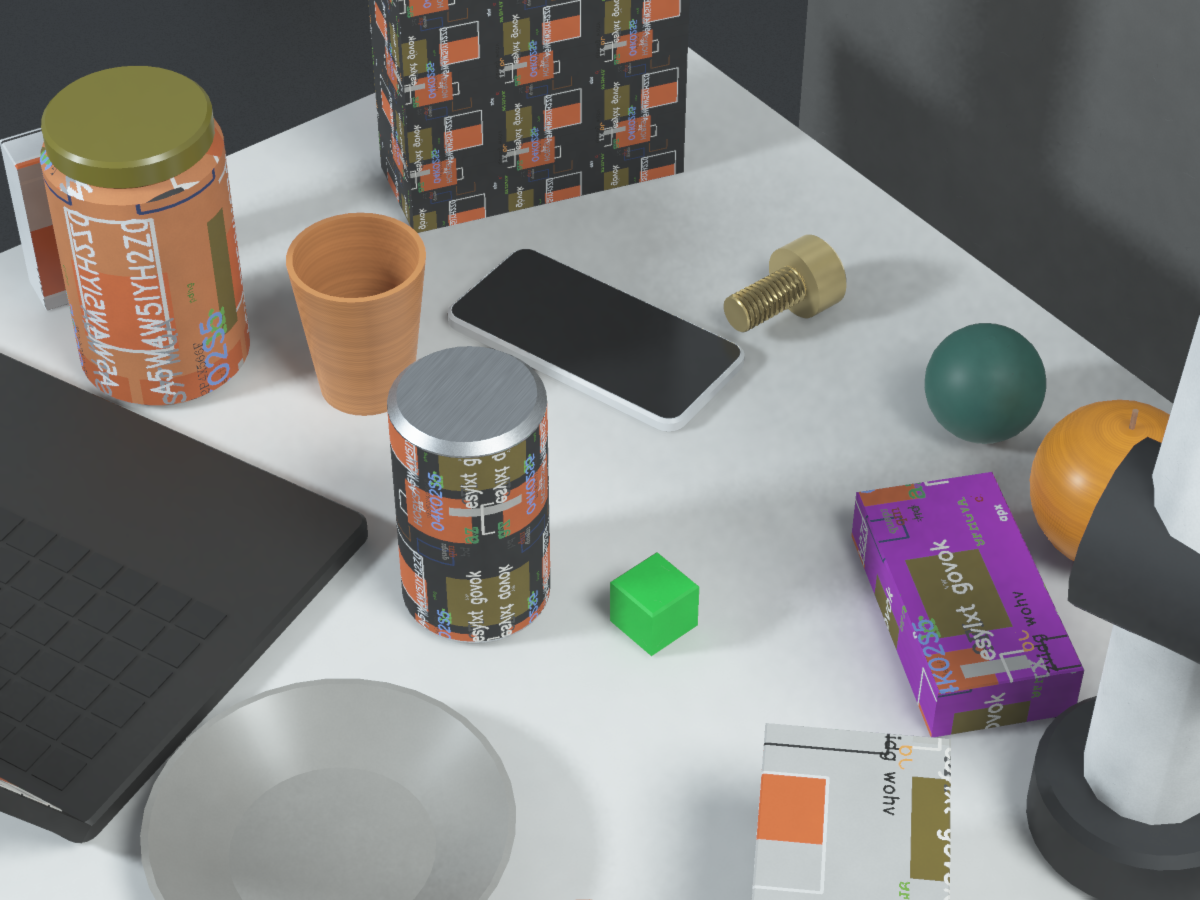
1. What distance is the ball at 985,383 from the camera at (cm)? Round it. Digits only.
110
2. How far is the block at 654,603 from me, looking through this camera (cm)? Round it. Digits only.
103
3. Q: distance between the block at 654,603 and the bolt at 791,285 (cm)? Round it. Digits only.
23
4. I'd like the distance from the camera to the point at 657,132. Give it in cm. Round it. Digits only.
127
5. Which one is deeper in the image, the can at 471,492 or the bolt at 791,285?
bolt
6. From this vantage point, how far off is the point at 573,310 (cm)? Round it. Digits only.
120
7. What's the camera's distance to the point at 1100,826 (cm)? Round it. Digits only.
94
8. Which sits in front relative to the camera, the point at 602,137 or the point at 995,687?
point at 995,687
